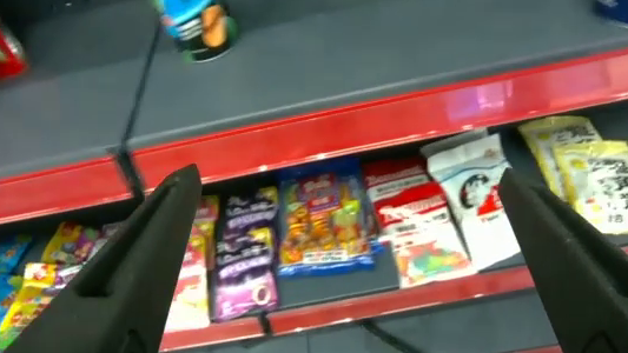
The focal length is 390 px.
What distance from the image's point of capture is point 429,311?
96.4cm

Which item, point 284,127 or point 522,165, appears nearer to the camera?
point 284,127

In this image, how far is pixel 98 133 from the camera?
36.0 cm

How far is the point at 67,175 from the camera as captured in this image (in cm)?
34.3

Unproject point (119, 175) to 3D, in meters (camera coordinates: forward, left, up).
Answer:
(0.344, 0.170, 0.000)

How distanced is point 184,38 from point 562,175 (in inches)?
25.66

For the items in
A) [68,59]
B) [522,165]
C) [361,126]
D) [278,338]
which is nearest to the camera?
[361,126]

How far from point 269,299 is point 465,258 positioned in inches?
13.09

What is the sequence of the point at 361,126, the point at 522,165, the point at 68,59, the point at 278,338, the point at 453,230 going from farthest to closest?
1. the point at 278,338
2. the point at 522,165
3. the point at 453,230
4. the point at 68,59
5. the point at 361,126

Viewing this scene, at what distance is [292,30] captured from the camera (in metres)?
0.403

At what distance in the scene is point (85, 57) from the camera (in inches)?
18.26

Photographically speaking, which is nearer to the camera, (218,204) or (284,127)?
(284,127)

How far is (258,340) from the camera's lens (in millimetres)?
983

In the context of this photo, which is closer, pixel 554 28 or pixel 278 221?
pixel 554 28

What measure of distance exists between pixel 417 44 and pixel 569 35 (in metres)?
0.118

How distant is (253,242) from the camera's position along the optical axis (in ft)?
2.334

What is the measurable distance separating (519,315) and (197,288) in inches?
30.11

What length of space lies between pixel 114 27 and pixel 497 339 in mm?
986

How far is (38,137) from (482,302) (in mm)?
968

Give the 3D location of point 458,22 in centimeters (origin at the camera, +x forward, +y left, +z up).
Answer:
(35.3, -13.0, 13.7)

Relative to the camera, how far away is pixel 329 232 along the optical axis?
676 millimetres

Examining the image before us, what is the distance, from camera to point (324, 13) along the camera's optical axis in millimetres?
411

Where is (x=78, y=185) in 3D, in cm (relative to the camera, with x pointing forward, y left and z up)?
(34.7, 20.7, -0.8)
